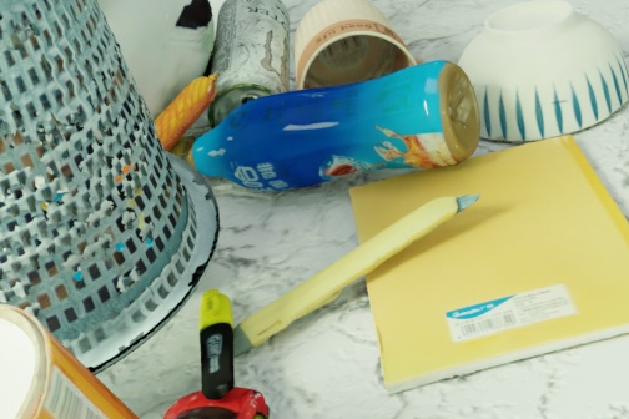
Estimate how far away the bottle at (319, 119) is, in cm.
74.2
